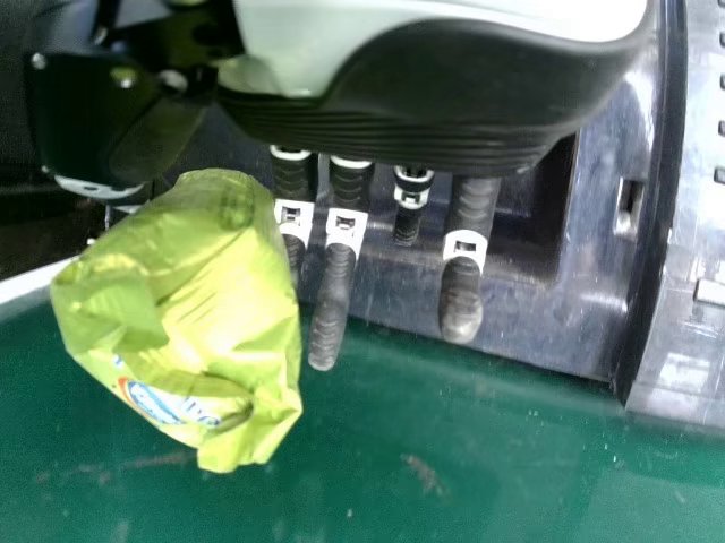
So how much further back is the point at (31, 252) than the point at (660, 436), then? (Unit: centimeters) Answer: 4.1cm
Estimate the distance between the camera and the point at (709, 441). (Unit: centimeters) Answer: 14.3cm
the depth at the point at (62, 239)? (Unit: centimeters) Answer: 21.2cm
